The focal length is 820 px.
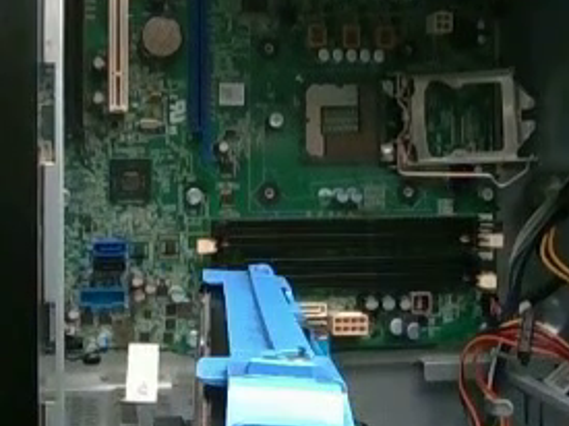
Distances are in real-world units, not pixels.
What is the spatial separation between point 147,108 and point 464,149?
164 millimetres

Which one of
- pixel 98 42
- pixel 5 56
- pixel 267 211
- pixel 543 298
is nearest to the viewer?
pixel 5 56

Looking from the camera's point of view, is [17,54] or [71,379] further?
[71,379]

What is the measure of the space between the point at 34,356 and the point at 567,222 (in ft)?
1.061

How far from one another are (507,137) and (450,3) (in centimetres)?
7.9

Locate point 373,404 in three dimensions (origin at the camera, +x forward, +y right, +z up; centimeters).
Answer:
(45.6, 4.7, -10.2)

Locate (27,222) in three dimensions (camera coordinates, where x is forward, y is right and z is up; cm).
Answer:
(24.9, -7.9, -0.3)

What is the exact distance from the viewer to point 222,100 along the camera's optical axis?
1.361ft

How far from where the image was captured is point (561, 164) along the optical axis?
0.404 meters

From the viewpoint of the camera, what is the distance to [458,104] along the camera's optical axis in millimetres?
436

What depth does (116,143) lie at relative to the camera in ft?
1.329

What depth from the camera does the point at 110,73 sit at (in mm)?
390

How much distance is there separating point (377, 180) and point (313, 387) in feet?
1.013

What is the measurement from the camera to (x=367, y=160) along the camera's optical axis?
43.3 centimetres

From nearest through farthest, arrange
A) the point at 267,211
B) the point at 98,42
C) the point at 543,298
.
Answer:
the point at 98,42 < the point at 267,211 < the point at 543,298

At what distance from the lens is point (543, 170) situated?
0.421 meters

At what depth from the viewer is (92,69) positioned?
1.301 feet

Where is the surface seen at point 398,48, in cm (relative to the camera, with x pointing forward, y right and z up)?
(43.2, 6.0, 8.7)

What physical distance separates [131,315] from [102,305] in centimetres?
1.6

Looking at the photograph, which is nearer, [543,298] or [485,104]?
[485,104]

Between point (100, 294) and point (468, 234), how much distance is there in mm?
193

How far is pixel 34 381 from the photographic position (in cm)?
25.3

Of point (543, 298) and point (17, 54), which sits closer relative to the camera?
point (17, 54)
